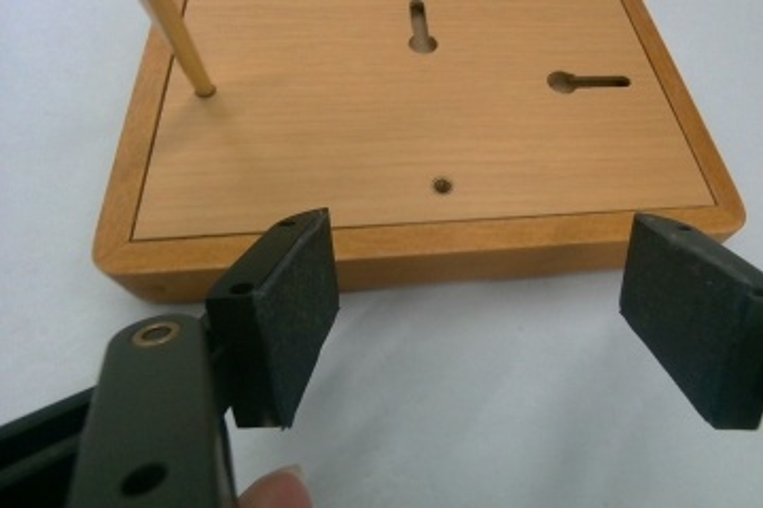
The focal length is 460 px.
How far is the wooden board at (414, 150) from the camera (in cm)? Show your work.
Actual size: about 17.3 cm
Edge pixels: (119, 150), (713, 150)
Size in the image = 713 - 119 = 594 px
Distance from the camera = focal length * actual size / size in the image = 460 * 17.3 / 594 = 13.4 cm
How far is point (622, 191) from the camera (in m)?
0.13
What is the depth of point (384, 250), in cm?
11.6
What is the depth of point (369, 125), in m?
0.14
